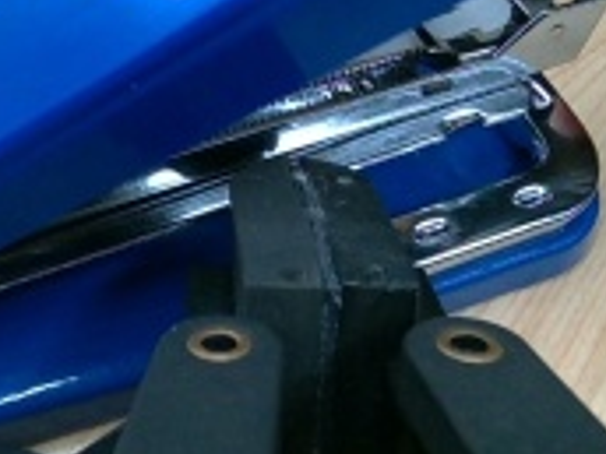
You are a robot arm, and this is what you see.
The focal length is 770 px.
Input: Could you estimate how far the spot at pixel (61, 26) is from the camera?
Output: That's 8.2 cm.
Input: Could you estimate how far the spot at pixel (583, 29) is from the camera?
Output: That's 11.9 cm.
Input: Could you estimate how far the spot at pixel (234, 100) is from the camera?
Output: That's 7.8 cm.
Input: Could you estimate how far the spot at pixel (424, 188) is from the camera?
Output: That's 12.2 cm.
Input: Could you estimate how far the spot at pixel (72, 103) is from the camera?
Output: That's 7.8 cm.
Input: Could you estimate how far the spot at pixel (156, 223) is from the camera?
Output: That's 9.9 cm.
